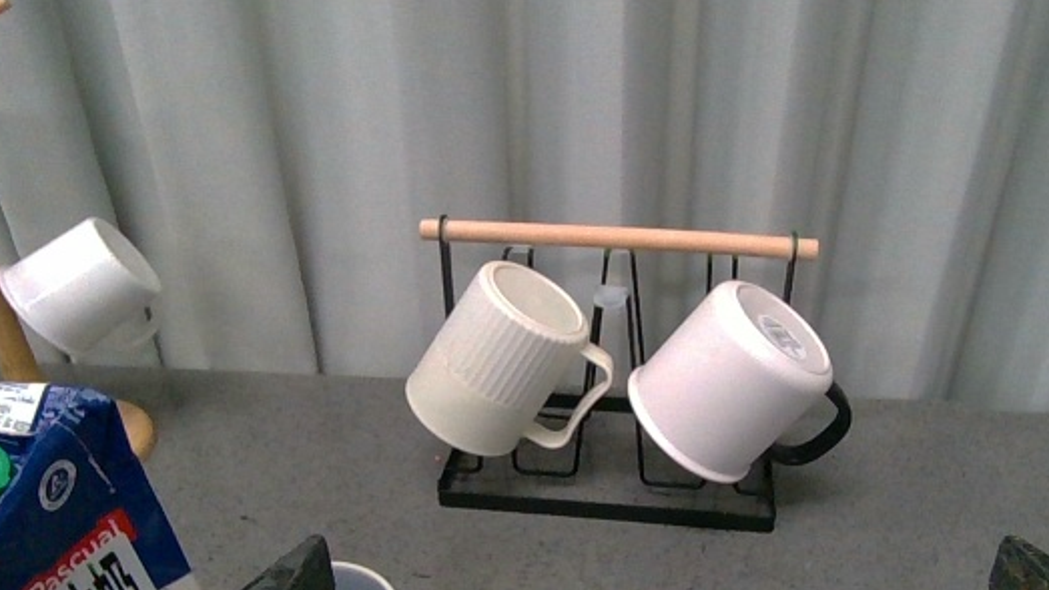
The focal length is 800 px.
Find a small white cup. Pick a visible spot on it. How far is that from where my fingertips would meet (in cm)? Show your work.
Where the fingertips would meet: at (643, 556), depth ≈ 10.0 cm
Small white cup: at (87, 291), depth ≈ 51.2 cm
Ahead = object depth − fingertip depth = 51.2 − 10.0 = 41.2 cm
Right of the fingertips ≈ -32.7 cm
Down from the fingertips ≈ -7.7 cm
Straight-line distance = √(ahead² + right² + down²) = √(41.2² + (-32.7)² + (-7.7)²) = 53.2 cm
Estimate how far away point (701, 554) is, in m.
0.503
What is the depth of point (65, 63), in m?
0.585
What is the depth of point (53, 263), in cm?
50.8
